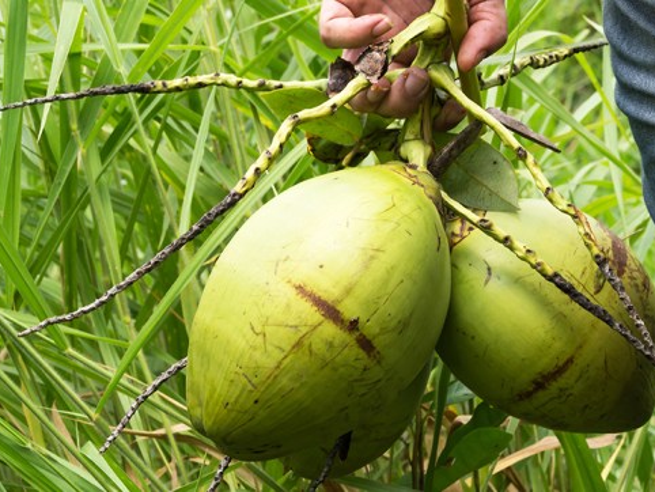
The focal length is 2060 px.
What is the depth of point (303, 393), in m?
1.509
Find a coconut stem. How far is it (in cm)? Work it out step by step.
Position in the image: (220, 205)
Endpoints: (22, 336), (364, 78)
Span in pixels = sqrt((364 - 22)**2 + (336 - 78)**2) = 428 px
Physical span ~ 31.8 cm
Distance from the camera = focal length * physical span / span in pixels = 2060 * 31.8 / 428 = 153.1 cm
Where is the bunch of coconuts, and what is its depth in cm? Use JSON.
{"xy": [383, 322], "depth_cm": 151.2}
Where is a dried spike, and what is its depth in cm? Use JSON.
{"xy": [578, 220], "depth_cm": 153.2}
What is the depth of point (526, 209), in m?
1.665
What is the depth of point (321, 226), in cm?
152.3
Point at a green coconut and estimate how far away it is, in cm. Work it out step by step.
Position in the image: (318, 311)
Endpoints: (215, 442), (427, 176)
Span in pixels = sqrt((427 - 215)**2 + (442 - 176)**2) = 340 px
Physical span ~ 25.1 cm
Distance from the camera = focal length * physical span / span in pixels = 2060 * 25.1 / 340 = 152.1 cm
